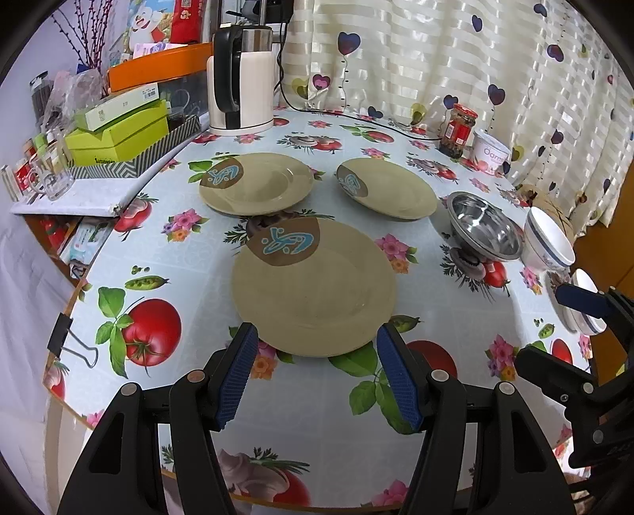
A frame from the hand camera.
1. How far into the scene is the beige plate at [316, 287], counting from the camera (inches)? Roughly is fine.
Roughly 9 inches from the viewpoint.
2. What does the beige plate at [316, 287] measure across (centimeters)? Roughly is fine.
Probably around 15 centimeters.
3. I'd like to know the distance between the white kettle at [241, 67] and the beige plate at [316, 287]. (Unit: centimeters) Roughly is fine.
Roughly 41 centimeters in a straight line.
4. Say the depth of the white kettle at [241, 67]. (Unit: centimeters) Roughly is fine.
31 centimeters, roughly.
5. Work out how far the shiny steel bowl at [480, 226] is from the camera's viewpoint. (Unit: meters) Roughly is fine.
About 0.30 meters from the camera.
